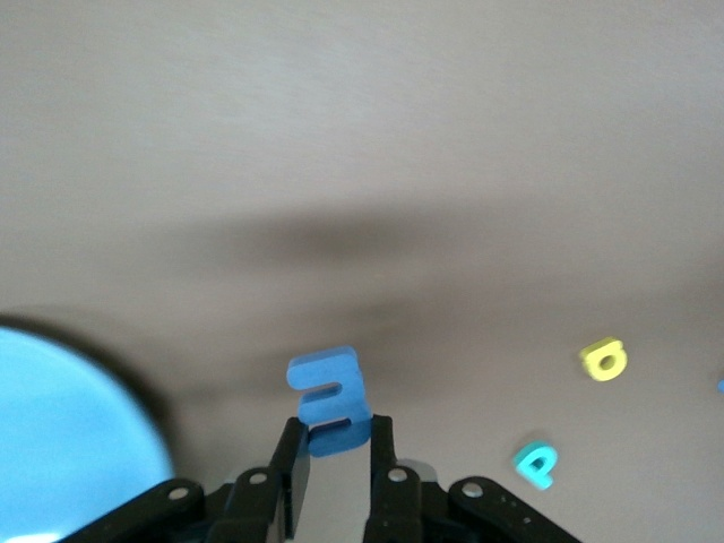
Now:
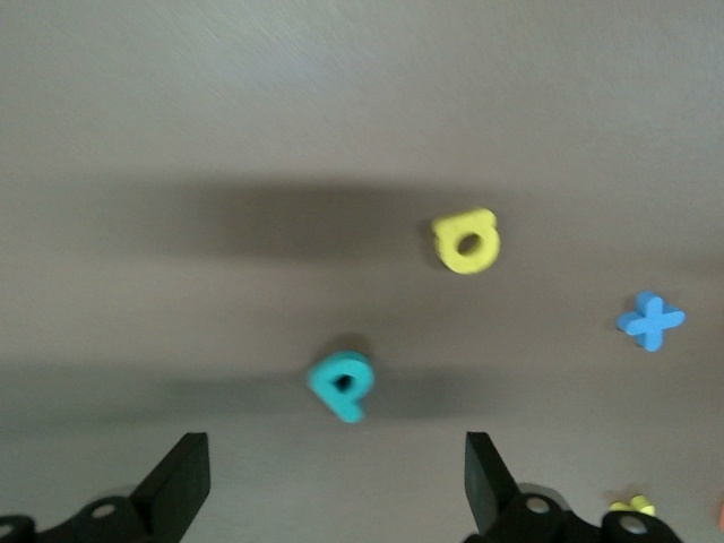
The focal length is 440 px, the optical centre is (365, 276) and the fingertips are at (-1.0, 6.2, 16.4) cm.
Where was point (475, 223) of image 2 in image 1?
[609, 348]
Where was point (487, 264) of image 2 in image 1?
[619, 372]
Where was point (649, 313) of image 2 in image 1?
out of view
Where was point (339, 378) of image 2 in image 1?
[535, 460]
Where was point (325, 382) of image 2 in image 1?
[528, 465]
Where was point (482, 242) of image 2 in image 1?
[615, 359]
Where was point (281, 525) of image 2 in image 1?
out of view
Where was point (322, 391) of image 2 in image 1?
[527, 471]
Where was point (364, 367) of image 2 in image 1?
[550, 450]
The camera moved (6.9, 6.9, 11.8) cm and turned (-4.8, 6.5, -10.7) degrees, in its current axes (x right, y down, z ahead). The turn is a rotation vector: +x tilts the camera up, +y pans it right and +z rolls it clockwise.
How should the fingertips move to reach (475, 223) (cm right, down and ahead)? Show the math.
Match in image 1: (609, 348)
Lens distortion: small
Corrected for the turn = (609, 348) rotated by (4.8, -6.5, 10.7) degrees = (532, 345)
Shift in y = 345 - 223 = 122 px
Pixels from centre = 345 - 276 = 69 px
Depth = (focal length * move down - pixels from centre * move ahead) / shift = (440 * 6.9 - 69 * 11.8) / 122 = (3036 - 814.2) / 122 = 2221.8 / 122 = 18.2 cm
Right of the camera = (x - centre x) * depth / focal length = (475 - 365) * 18.2 / 440 = 4.5 cm
Down from the camera = (y - centre y) * depth / focal length = (223 - 276) * 18.2 / 440 = -2.2 cm
From the fingertips = (right, down, depth) - fingertips = (4.5, -2.2, 18.2) - (-1.0, 6.2, 16.4) = (5.5, -8.4, 1.8) cm
Would closing now pinch that exact spot? no
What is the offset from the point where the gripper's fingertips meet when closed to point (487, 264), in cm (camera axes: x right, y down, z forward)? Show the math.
Match in image 1: (619, 372)
Lens distortion: small
Corrected for the turn = (619, 372) rotated by (4.8, -6.5, 10.7) degrees = (536, 368)
Shift in y = 368 - 264 = 104 px
Pixels from centre = 368 - 276 = 92 px
Depth = (focal length * move down - pixels from centre * move ahead) / shift = (440 * 6.9 - 92 * 11.8) / 104 = (3036 - 1085.6) / 104 = 1950.4 / 104 = 18.8 cm
Right of the camera = (x - centre x) * depth / focal length = (487 - 365) * 18.8 / 440 = 5.2 cm
Down from the camera = (y - centre y) * depth / focal length = (264 - 276) * 18.8 / 440 = -0.5 cm
From the fingertips = (right, down, depth) - fingertips = (5.2, -0.5, 18.8) - (-1.0, 6.2, 16.4) = (6.2, -6.7, 2.4) cm
Would closing now pinch that exact spot? no
